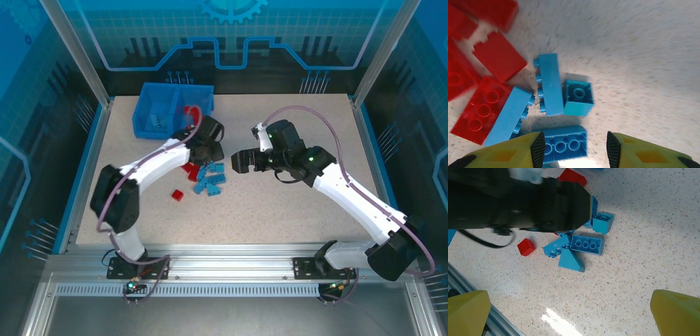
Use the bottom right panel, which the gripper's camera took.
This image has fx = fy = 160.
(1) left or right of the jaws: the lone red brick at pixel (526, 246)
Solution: Left
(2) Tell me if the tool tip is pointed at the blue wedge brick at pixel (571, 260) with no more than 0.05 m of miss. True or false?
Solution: False
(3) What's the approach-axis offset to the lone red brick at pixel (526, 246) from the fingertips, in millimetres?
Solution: About 275 mm
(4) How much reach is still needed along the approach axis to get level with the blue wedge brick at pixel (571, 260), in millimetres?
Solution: About 204 mm
